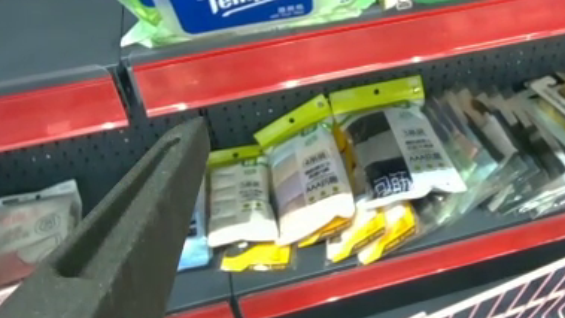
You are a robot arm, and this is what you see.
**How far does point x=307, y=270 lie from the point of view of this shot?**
676 millimetres

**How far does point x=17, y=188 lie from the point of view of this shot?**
823 millimetres

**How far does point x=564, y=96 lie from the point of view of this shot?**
750 millimetres

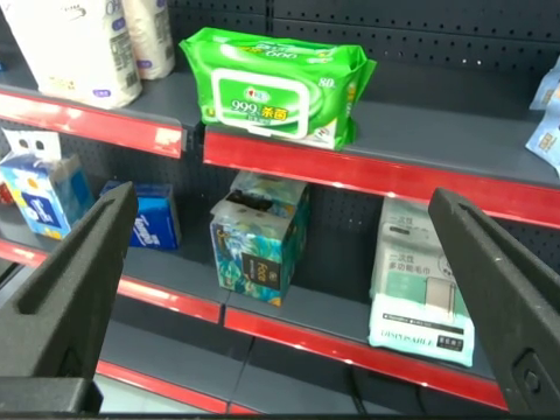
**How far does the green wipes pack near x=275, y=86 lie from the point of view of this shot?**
435 millimetres

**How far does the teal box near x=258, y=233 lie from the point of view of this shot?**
697 millimetres

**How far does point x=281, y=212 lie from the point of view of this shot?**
728 millimetres

